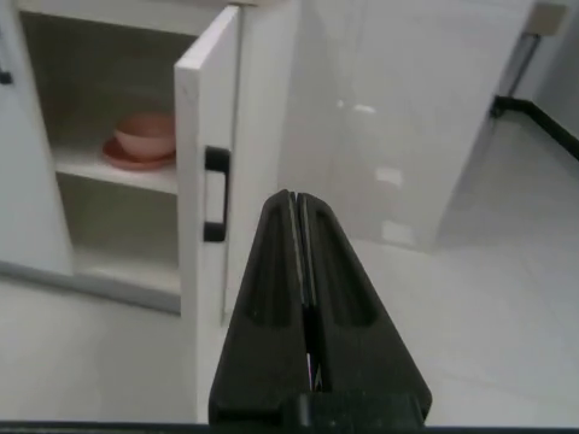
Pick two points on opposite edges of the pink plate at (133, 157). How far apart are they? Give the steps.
Real span ≈ 13.7 cm
Edges: (103, 150), (165, 165)
Span in pixels = √((165 - 103)² + (165 - 150)²) = 64 px
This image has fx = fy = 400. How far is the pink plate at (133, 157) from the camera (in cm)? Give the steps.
Depth = focal length · real span / span in pixels = 400 · 13.7 / 64 = 85.6 cm
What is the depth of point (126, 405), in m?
0.814
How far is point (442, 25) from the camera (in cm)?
102.0
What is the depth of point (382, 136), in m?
1.196
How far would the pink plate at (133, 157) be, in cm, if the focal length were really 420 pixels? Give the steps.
Depth = focal length · real span / span in pixels = 420 · 13.7 / 64 = 89.9 cm
